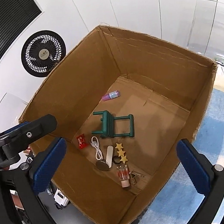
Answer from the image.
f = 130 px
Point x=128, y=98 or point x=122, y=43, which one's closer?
Point x=122, y=43.

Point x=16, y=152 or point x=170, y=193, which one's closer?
Point x=16, y=152.

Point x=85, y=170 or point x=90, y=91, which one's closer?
Point x=85, y=170.

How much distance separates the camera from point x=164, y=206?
268 millimetres.

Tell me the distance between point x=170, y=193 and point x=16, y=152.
351 millimetres.

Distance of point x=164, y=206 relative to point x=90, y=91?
384 millimetres.

